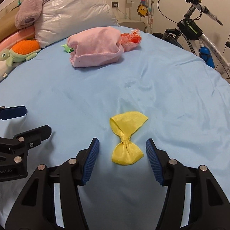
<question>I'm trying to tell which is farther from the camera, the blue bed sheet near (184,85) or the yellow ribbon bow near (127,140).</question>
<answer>blue bed sheet</answer>
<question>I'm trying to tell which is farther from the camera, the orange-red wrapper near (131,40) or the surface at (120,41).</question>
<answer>orange-red wrapper near (131,40)</answer>
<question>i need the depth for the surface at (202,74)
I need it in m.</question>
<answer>0.199</answer>
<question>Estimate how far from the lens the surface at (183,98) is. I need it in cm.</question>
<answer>15.5</answer>
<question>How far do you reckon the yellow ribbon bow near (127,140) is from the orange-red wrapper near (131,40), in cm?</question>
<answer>25.9</answer>
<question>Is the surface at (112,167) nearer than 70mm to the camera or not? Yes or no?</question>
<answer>No.</answer>
